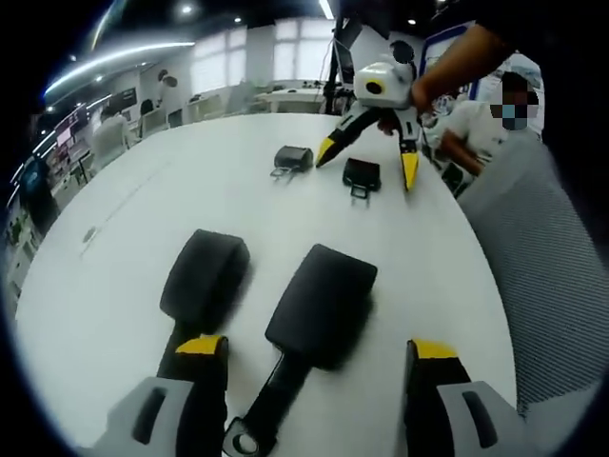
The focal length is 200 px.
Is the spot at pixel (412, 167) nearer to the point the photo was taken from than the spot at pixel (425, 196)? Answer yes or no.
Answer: Yes
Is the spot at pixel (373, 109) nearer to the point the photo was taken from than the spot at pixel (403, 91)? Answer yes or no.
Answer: No
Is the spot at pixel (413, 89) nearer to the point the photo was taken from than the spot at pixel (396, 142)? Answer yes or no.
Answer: Yes
